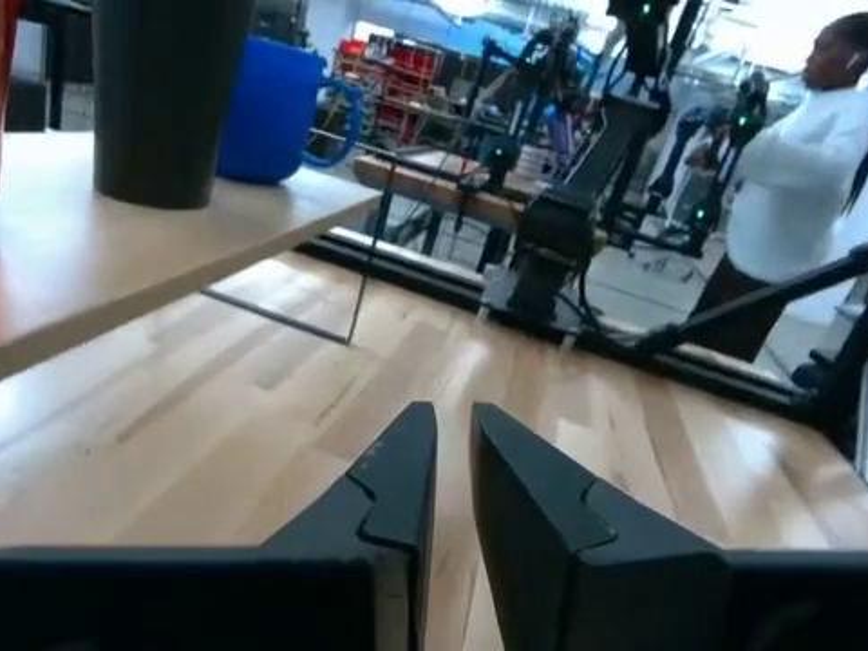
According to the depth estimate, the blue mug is 0.376 metres from the camera.
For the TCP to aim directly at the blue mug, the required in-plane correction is 0.092 metres to the left and 0.082 metres up.
